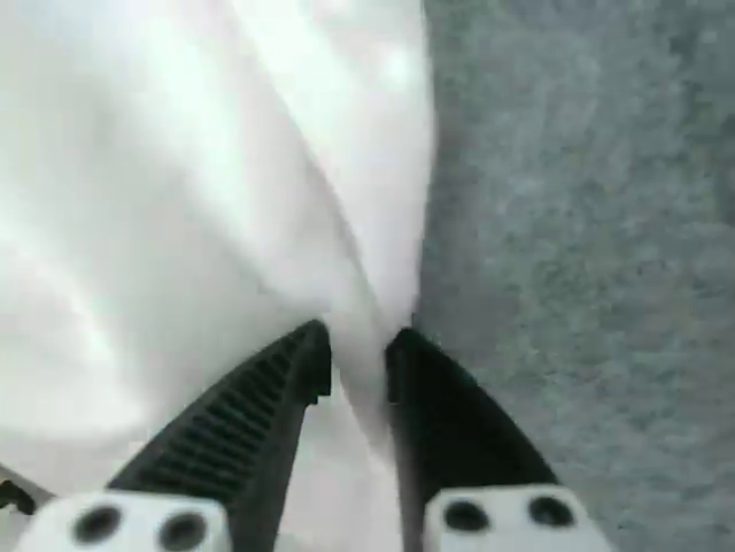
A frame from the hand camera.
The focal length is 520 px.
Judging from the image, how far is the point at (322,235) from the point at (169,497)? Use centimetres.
5.6 centimetres
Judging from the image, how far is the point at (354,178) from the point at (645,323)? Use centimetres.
7.8 centimetres
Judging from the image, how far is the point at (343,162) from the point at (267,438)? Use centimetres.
5.3 centimetres
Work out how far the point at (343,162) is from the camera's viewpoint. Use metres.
0.102 metres
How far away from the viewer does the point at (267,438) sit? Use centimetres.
9.2 centimetres
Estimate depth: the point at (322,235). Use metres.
0.111 metres
